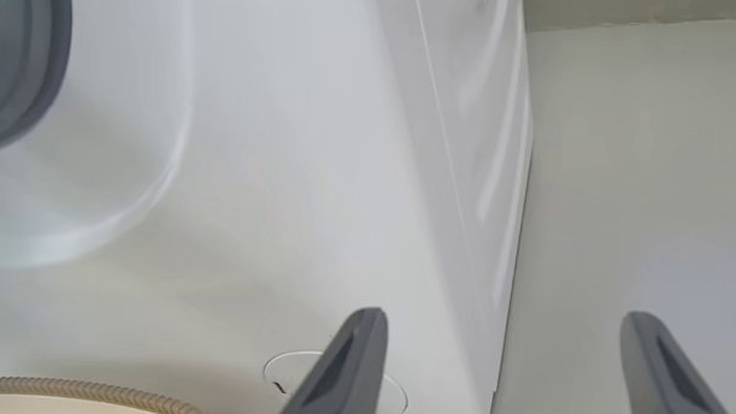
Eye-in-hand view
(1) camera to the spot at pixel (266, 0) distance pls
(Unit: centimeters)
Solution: 23.5
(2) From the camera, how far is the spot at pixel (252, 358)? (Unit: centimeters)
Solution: 42.4
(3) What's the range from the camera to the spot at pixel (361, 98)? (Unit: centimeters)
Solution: 25.1
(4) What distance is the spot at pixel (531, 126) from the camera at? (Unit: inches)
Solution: 27.3
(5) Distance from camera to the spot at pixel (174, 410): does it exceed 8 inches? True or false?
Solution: True.
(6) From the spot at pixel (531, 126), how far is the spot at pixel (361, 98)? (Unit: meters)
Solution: 0.488
